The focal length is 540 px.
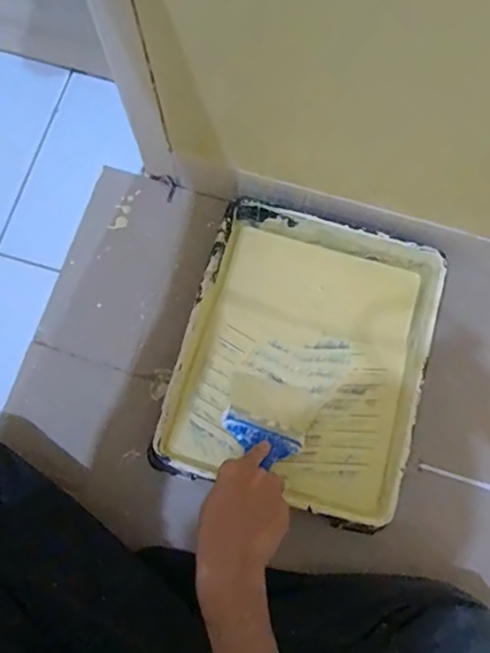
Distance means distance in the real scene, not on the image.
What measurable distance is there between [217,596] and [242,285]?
14.64 inches

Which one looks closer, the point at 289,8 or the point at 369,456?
the point at 289,8

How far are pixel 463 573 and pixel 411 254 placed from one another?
1.277 ft

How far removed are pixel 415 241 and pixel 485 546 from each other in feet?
1.243

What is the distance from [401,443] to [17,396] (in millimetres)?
479

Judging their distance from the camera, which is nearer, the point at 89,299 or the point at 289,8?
the point at 289,8

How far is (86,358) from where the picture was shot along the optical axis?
0.714 metres

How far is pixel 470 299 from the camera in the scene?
2.300 ft

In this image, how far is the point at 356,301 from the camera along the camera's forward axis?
0.701m

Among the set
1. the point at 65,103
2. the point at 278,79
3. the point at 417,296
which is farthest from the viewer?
the point at 65,103

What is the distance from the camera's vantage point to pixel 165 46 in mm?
502

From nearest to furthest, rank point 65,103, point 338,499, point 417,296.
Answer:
point 338,499, point 417,296, point 65,103

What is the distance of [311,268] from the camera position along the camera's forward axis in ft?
2.329

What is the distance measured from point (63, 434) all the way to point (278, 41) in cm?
52.1

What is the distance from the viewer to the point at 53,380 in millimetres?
707

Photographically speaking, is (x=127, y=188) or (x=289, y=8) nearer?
(x=289, y=8)

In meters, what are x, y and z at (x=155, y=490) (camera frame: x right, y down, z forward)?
(-0.111, 0.204, 0.675)

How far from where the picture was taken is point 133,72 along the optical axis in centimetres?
54.9

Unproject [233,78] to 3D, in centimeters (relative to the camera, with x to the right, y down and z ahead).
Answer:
(-1.2, -25.4, 55.6)

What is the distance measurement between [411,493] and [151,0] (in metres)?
0.602

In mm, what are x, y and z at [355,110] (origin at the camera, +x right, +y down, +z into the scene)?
(123, -241, 606)

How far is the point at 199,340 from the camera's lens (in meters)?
0.665

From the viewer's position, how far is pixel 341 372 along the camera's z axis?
678 millimetres
